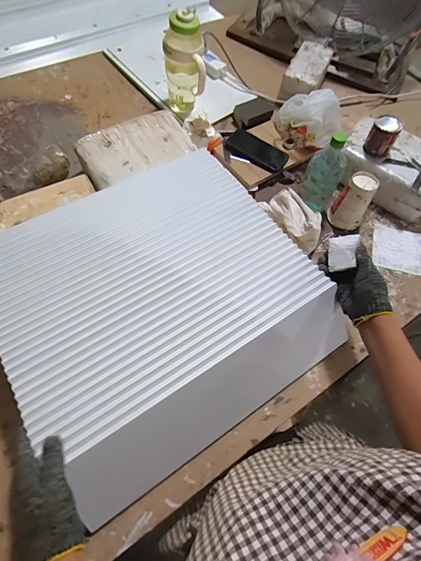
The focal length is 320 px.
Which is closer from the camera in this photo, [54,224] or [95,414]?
[95,414]

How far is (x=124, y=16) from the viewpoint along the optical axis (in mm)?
1336

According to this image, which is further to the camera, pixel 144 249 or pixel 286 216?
pixel 286 216

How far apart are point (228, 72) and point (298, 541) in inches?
46.24

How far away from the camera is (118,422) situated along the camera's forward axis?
0.513m

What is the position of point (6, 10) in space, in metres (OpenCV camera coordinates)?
(-0.822, -1.091, 1.295)

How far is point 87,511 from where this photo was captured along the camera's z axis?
1.596ft

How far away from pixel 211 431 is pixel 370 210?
0.672 metres

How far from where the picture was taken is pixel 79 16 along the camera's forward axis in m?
1.346

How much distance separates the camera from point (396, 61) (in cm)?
108.7

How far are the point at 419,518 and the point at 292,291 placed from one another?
41.0cm

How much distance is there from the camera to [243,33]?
1.148 metres

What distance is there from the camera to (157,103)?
3.221 feet

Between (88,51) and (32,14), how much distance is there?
544 millimetres

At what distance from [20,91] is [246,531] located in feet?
3.836

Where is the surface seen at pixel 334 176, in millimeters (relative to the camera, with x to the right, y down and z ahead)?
(276, -232, 717)

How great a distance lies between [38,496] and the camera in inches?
15.67

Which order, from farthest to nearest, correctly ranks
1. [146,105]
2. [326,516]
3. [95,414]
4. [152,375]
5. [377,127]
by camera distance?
[146,105], [377,127], [152,375], [95,414], [326,516]

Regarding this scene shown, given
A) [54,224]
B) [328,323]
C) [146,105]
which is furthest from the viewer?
[146,105]

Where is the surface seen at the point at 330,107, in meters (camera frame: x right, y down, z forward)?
(0.325, -0.471, 0.872)

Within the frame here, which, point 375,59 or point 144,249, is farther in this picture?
point 375,59

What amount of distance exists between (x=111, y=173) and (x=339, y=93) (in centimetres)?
83.5

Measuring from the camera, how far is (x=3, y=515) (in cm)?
50.0
